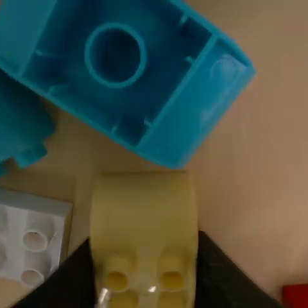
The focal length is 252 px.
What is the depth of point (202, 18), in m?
0.048
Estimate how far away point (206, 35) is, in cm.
5.0
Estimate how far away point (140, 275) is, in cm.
7.1
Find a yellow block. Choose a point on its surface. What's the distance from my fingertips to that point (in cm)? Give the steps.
Where the fingertips would meet: pixel (146, 247), depth ≈ 9.5 cm
Yellow block: pixel (143, 208), depth ≈ 7.1 cm
Forward = object depth - fingertip depth = 7.1 - 9.5 = -2.4 cm
Right of the fingertips ≈ -0.1 cm
Down from the fingertips ≈ -2.0 cm
Total distance = √(forward² + right² + down²) = √((-2.4)² + (-0.1)² + (-2.0)²) = 3.1 cm
